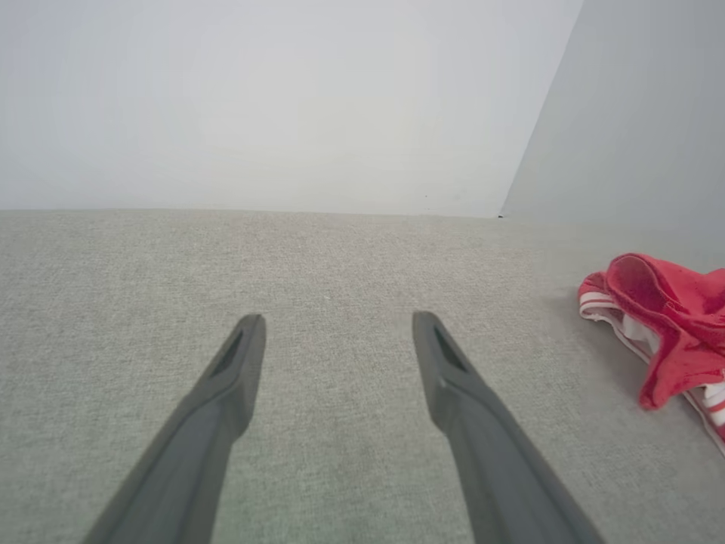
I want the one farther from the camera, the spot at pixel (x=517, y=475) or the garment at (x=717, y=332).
The garment at (x=717, y=332).
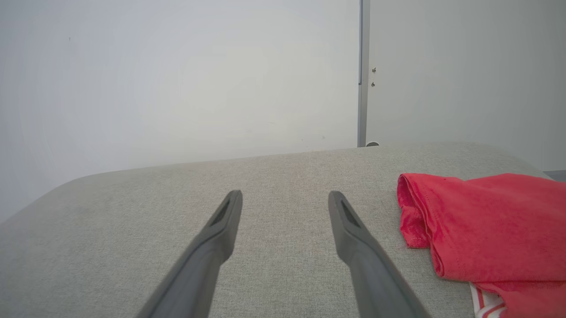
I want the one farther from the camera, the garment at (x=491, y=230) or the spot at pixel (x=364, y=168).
The spot at pixel (x=364, y=168).
